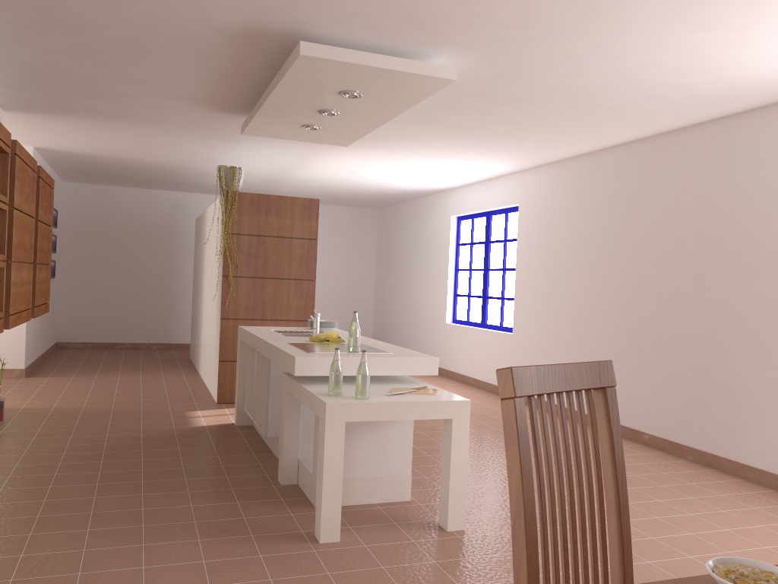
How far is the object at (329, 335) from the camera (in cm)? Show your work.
Edges: (315, 336), (339, 335)
True size: about 15.5 cm
Size in pixels = sqrt((339 - 315)^2 + (336 - 335)^2) = 24 px
Focal length: about 670 px
Distance = focal length * true size / size in pixels = 670 * 15.5 / 24 = 432.7 cm
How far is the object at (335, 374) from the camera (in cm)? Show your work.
Edges: (337, 347), (334, 395)
True size: about 23.8 cm
Size in pixels = sqrt((337 - 334)^2 + (395 - 347)^2) = 48 px
Distance = focal length * true size / size in pixels = 670 * 23.8 / 48 = 332.2 cm
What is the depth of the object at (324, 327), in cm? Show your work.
Edges: (309, 328), (337, 326)
True size: about 23.3 cm
Size in pixels = sqrt((337 - 309)^2 + (328 - 326)^2) = 28 px
Distance = focal length * true size / size in pixels = 670 * 23.3 / 28 = 557.5 cm
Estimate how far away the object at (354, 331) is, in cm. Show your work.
Edges: (354, 311), (354, 352)
True size: about 23.8 cm
Size in pixels = 352 - 311 = 41 px
Distance = focal length * true size / size in pixels = 670 * 23.8 / 41 = 388.9 cm
